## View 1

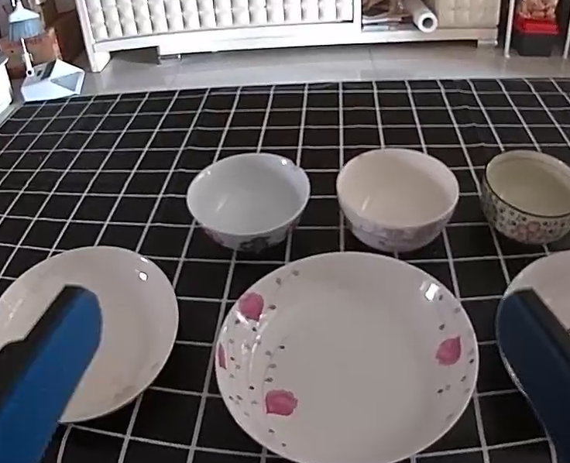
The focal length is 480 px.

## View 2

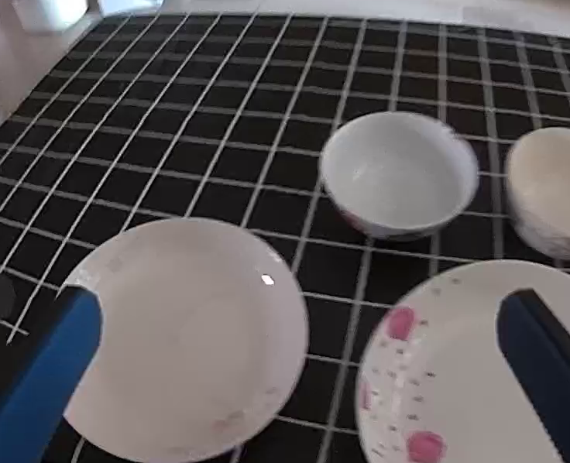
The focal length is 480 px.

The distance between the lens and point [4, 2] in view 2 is 75.6 in.
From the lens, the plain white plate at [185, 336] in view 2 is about 12.7 in away.
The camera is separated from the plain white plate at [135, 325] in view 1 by 15.5 in.
